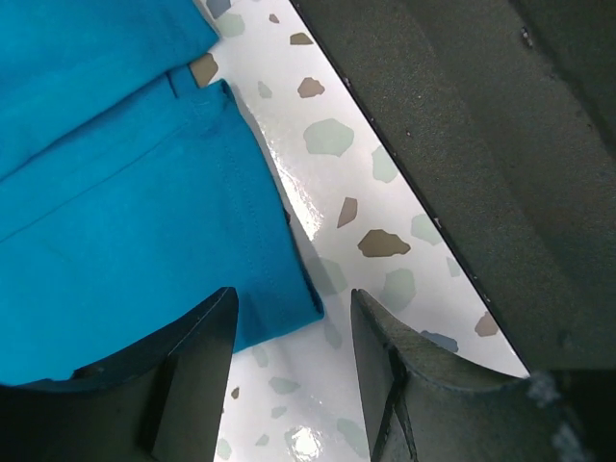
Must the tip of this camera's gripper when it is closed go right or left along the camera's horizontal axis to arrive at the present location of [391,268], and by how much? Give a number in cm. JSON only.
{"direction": "right", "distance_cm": 4.0}

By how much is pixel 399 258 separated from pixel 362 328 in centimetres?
4.6

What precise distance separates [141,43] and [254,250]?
0.353ft

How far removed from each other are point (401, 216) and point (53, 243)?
17.5 centimetres

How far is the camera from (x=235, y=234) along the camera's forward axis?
0.168m

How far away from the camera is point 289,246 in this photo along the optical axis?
16.2 centimetres

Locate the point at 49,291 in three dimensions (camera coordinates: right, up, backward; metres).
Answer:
(-0.139, -0.030, -0.194)

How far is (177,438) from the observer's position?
0.081 m

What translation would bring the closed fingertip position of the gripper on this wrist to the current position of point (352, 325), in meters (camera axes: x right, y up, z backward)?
(0.023, -0.011, 0.002)

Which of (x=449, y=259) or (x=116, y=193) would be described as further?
(x=116, y=193)

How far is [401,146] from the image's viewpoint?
0.490 ft

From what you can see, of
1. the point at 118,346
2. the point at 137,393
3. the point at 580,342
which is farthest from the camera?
the point at 118,346

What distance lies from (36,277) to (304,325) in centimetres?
14.7

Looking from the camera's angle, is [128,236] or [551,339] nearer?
[551,339]

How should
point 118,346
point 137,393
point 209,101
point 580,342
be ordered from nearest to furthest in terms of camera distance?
point 137,393 → point 580,342 → point 209,101 → point 118,346

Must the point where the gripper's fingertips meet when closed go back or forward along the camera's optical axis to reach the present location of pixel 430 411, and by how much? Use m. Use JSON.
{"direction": "back", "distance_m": 0.094}

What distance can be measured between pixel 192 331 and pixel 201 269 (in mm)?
80

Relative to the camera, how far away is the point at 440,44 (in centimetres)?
14.1

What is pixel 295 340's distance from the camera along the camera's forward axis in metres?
0.168

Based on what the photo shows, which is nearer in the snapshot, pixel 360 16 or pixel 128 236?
pixel 360 16

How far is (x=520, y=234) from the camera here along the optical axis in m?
0.141

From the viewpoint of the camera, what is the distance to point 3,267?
199mm

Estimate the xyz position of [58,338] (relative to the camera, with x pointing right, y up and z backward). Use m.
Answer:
(-0.135, -0.055, -0.195)

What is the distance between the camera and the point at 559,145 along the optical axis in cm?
13.5

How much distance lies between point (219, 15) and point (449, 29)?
9.7 cm

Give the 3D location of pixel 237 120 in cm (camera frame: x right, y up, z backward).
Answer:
(-3.4, 5.0, -16.4)

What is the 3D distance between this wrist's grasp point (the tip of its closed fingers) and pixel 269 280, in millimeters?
21
